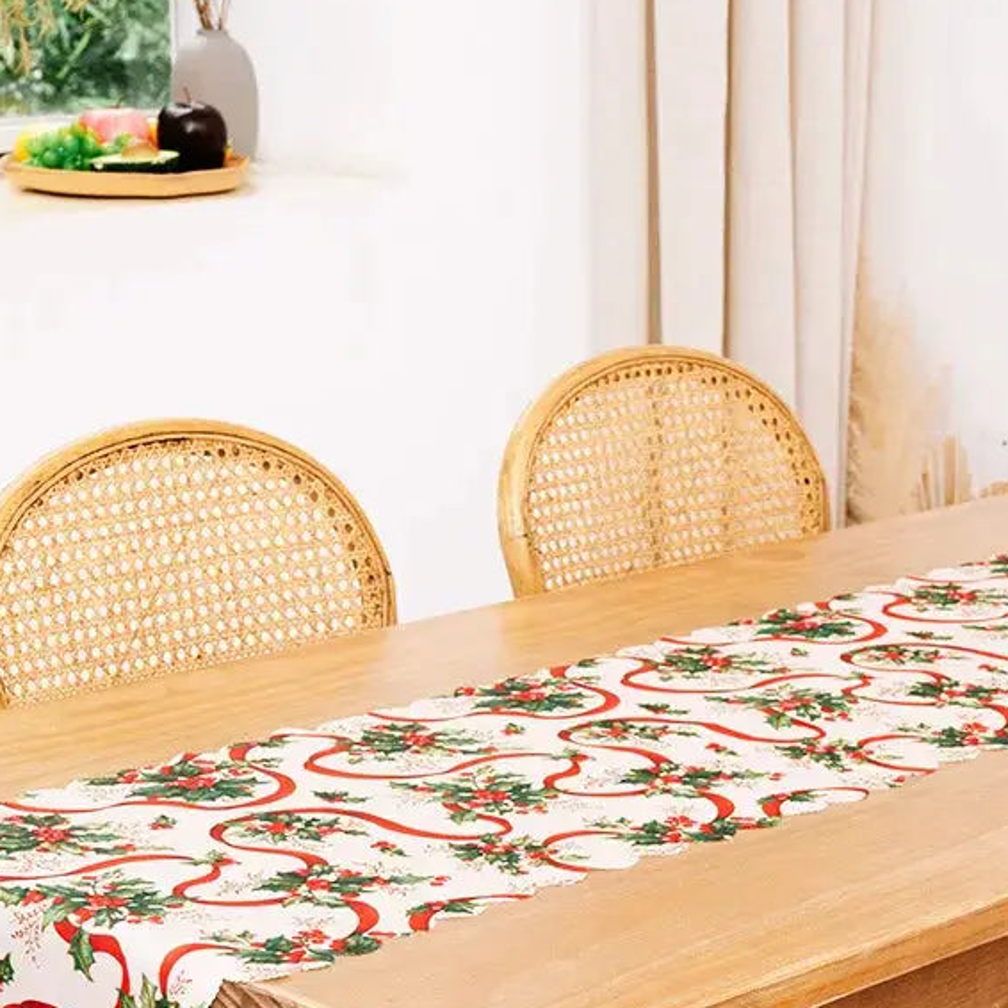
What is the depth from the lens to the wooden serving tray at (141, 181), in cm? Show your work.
Edge pixels: (9, 181), (248, 180)
Real size across the view ≈ 28.7 cm
Apparent size = √((248 − 9)² + (181 − 180)²) = 239 px
Focal length ≈ 2700 px
Distance from the camera = focal length × real size ÷ apparent size = 2700 × 28.7 ÷ 239 = 324.2 cm
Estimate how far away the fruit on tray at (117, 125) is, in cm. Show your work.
Edge pixels: (79, 123), (155, 123)
Real size across the view ≈ 9.5 cm
Apparent size = 155 − 79 = 76 px
Distance from the camera = focal length × real size ÷ apparent size = 2700 × 9.5 ÷ 76 = 337.5 cm
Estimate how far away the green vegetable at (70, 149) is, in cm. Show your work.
Edge pixels: (19, 143), (121, 148)
Real size across the view ≈ 12.5 cm
Apparent size = √((121 − 19)² + (148 − 143)²) = 102 px
Distance from the camera = focal length × real size ÷ apparent size = 2700 × 12.5 ÷ 102 = 330.9 cm
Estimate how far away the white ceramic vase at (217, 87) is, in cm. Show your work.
Edge pixels: (232, 36), (232, 153)
Real size across the view ≈ 15.1 cm
Apparent size = 153 − 36 = 117 px
Distance from the camera = focal length × real size ÷ apparent size = 2700 × 15.1 ÷ 117 = 348.5 cm
